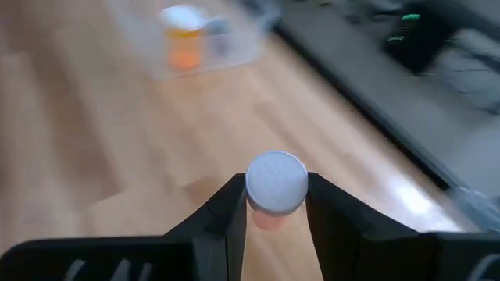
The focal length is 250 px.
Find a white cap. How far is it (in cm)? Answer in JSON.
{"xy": [276, 172], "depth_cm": 10.2}
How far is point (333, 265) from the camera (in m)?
0.074
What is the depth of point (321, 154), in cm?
30.2
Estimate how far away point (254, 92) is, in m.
0.344
